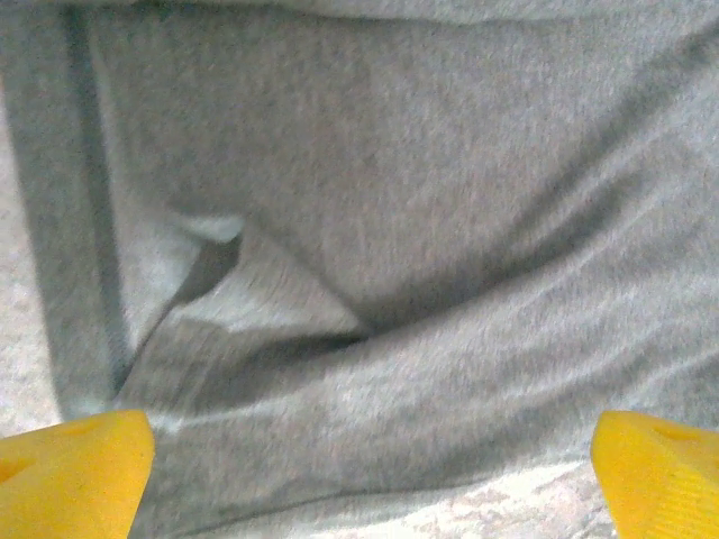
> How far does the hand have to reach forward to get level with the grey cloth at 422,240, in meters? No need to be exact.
0.08
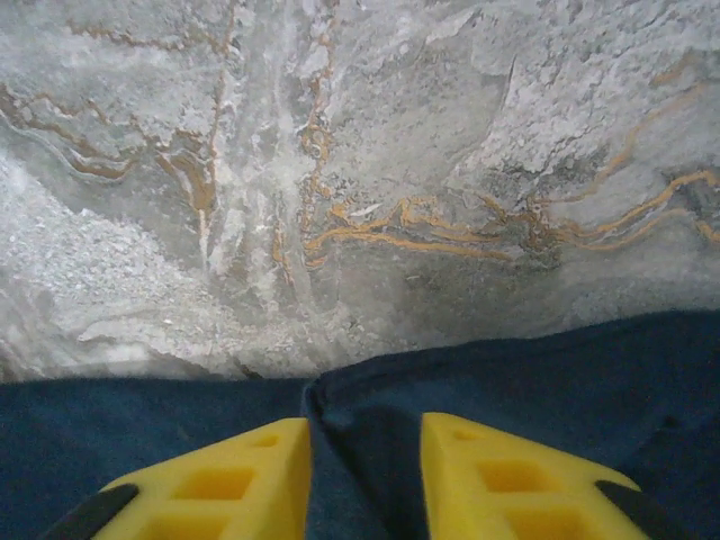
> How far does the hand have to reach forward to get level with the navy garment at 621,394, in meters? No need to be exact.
0.02
